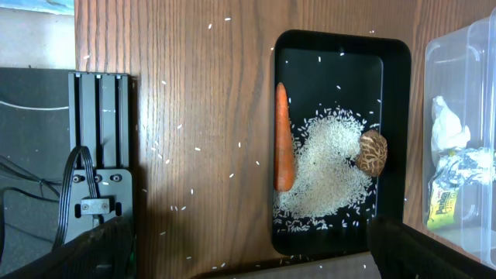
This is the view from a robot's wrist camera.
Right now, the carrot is 21.9 centimeters from the gripper tips.
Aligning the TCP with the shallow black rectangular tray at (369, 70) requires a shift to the right.
